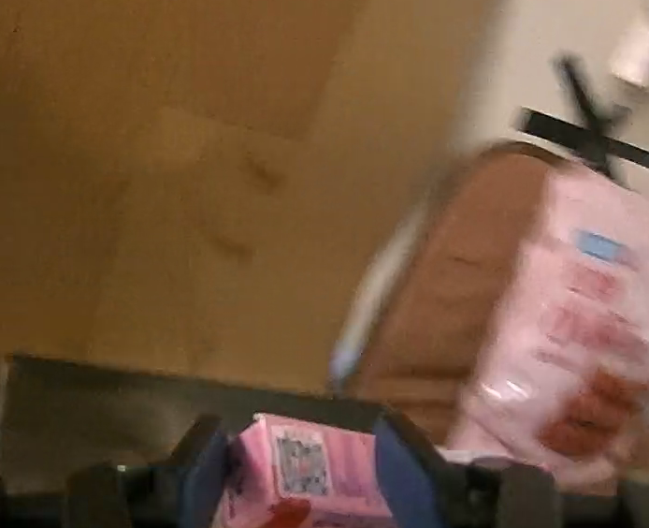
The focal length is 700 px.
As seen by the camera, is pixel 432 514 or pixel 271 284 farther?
pixel 271 284

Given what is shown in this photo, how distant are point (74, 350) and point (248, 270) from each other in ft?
0.393

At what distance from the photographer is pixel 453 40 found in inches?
15.48

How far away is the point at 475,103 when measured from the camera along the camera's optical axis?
1.452 feet

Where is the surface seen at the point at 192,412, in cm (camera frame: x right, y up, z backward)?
(-5.6, -6.3, -28.9)

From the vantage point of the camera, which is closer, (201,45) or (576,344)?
(201,45)

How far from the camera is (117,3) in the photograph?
12.50 inches

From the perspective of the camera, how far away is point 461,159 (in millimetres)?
457

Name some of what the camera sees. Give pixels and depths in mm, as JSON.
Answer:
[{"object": "box", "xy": [311, 489], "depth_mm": 134}]

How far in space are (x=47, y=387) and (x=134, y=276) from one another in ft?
0.479

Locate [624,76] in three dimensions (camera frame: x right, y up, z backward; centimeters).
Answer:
(21.7, 13.6, -46.0)

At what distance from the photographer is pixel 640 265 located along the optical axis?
0.433 metres

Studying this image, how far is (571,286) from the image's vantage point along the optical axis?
1.398ft

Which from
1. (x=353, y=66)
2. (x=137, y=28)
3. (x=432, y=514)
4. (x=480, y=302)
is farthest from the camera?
(x=480, y=302)

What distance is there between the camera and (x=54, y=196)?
14.00 inches

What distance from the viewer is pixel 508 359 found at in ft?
1.476

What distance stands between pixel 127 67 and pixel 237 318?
0.181 meters

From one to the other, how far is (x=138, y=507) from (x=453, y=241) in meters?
0.399
